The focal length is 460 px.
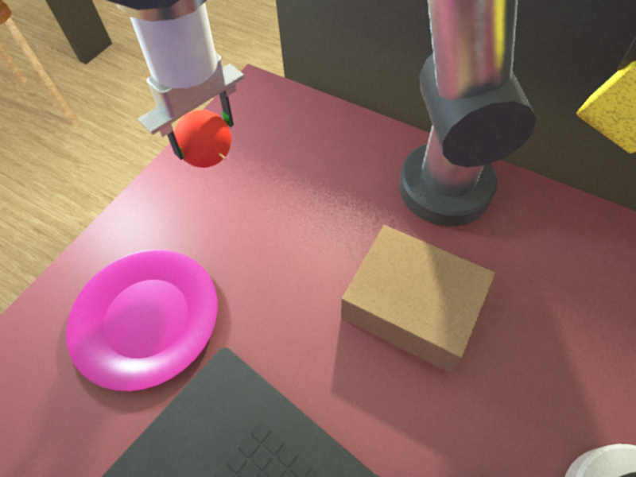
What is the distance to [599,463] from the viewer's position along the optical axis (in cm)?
45.6

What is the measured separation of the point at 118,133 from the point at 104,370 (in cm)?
137.9

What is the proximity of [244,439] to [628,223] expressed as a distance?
578 mm

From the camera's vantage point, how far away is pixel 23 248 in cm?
146.6

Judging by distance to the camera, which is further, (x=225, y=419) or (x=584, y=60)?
(x=584, y=60)

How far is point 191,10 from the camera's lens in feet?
1.20

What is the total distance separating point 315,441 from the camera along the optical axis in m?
0.49

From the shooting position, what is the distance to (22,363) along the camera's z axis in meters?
0.56

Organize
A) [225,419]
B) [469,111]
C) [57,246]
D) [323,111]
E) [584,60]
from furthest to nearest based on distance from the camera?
[57,246] > [323,111] > [584,60] > [225,419] > [469,111]

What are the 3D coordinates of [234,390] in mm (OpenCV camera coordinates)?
(-95, 173, 525)

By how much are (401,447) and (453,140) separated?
1.111ft

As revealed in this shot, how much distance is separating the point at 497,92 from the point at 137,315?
0.49 meters

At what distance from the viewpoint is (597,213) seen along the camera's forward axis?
64.8 centimetres

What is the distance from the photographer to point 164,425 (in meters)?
0.51

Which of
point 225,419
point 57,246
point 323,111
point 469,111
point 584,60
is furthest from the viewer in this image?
point 57,246

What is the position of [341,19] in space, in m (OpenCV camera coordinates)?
(0.041, -0.383, 0.806)

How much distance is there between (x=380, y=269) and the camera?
21.48 inches

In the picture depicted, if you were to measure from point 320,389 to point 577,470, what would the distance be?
271 mm

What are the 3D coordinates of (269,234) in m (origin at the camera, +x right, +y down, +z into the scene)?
(-0.068, -0.005, 0.646)

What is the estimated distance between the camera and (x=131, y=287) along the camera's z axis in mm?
606

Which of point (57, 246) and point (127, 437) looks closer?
point (127, 437)

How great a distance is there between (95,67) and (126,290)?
1661mm

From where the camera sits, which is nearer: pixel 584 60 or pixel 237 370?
pixel 237 370
